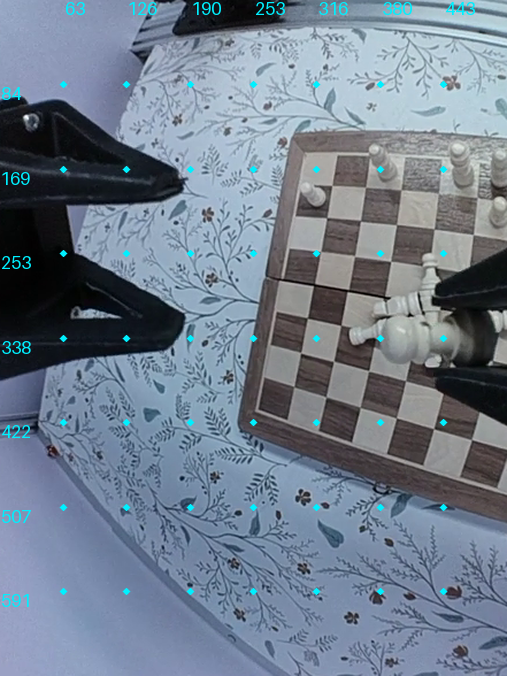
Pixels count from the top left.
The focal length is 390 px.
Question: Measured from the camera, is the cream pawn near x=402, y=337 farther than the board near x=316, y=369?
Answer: No

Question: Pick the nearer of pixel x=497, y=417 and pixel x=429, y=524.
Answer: pixel x=497, y=417

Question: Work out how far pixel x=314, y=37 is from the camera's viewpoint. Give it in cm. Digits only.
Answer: 34.9

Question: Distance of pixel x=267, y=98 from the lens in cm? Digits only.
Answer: 38.2

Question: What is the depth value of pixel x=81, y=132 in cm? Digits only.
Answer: 10.9

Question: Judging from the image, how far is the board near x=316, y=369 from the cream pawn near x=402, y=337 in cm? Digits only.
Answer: 24.0

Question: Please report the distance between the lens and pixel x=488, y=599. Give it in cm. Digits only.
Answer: 24.6

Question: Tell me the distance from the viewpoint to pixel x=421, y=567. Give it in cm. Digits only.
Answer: 28.4

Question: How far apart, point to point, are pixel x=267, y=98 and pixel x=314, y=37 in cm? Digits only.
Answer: 9.5

